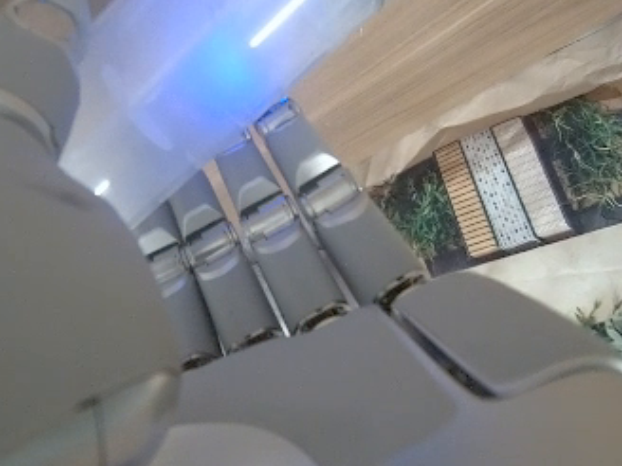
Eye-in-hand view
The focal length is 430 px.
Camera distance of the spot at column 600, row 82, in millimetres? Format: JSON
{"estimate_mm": 452}
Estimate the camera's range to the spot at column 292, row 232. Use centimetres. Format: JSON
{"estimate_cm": 11.1}
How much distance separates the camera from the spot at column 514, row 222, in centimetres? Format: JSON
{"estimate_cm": 46.3}
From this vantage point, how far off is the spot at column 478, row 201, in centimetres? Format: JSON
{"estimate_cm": 47.8}
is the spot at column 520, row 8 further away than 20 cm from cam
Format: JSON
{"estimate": true}
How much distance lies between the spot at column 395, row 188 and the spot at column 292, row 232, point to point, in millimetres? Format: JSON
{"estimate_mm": 424}
